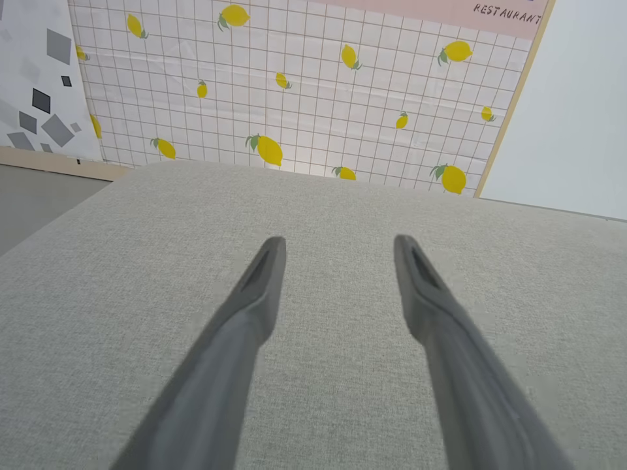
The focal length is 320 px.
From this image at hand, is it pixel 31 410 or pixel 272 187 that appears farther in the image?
pixel 272 187

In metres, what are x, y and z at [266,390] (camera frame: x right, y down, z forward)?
(-0.032, 0.106, 0.223)

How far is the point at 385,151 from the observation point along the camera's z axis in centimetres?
98.0

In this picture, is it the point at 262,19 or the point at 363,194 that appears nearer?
the point at 363,194

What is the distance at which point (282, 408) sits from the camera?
0.215m

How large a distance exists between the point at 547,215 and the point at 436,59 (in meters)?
0.563

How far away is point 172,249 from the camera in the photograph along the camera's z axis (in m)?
0.332

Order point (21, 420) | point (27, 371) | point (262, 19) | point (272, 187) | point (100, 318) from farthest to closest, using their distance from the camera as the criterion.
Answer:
point (262, 19) → point (272, 187) → point (100, 318) → point (27, 371) → point (21, 420)

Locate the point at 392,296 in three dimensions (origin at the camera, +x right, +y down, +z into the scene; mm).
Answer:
(72, 55, 293)

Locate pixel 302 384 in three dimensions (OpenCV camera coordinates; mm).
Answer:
(-8, 104, 228)

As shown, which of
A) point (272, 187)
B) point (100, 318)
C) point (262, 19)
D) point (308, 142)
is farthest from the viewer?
point (308, 142)

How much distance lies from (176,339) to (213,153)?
899 millimetres

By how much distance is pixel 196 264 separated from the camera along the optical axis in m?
0.314

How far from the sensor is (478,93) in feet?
2.811

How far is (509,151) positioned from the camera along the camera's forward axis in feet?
3.555

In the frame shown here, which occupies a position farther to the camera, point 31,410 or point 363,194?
point 363,194

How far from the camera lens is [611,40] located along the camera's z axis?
0.864m

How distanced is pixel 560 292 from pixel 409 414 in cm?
22.2

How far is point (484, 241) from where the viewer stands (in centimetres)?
38.5

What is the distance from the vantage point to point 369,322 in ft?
0.876

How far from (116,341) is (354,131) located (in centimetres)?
85.7

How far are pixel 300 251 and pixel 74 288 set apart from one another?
0.205 meters

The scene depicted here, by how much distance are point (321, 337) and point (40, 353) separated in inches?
8.04
